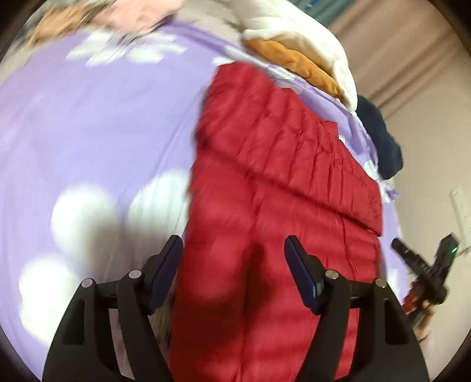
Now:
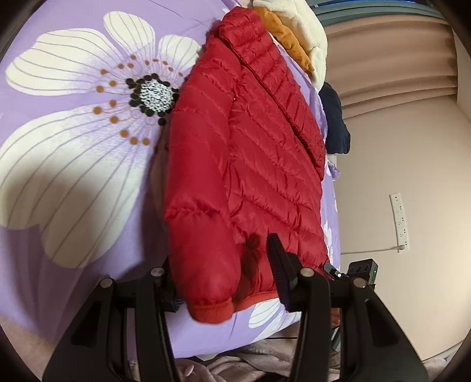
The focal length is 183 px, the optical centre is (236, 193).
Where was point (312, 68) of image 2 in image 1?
[341, 90]
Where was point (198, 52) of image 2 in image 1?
[187, 193]
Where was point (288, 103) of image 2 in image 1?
[329, 188]
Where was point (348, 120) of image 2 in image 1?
[389, 117]
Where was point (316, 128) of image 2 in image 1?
[367, 182]
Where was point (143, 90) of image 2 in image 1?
hidden
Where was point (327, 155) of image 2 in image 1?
[382, 180]
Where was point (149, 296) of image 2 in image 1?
on the gripper
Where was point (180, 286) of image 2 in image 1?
on the gripper
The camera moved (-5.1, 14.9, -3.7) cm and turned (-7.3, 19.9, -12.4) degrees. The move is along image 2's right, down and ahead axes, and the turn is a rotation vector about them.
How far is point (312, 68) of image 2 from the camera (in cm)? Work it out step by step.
Same point in image 1: (341, 90)
Lens distortion: too large to triangulate
Depth by eye ~ 50.3 cm
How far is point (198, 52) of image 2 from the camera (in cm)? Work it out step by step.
Same point in image 1: (187, 193)
Lens distortion: too large to triangulate
Depth by eye ~ 18.4 cm
